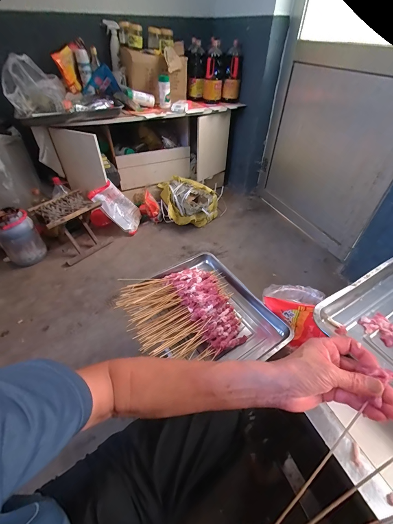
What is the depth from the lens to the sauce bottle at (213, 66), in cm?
137.3
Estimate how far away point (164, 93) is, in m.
1.270
